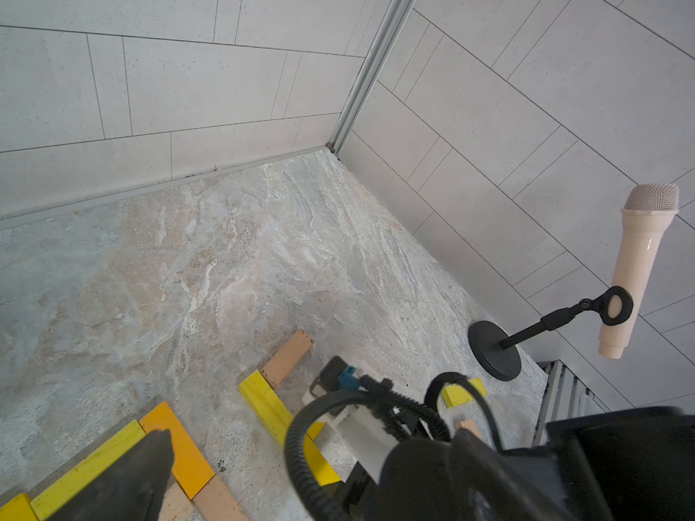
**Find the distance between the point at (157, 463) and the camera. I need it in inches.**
2.9

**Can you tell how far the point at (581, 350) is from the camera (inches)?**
27.6

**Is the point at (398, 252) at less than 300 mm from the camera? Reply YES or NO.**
NO

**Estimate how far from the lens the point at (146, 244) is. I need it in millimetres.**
384

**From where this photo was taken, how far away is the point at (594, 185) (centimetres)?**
59.4

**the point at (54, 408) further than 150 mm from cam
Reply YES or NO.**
YES

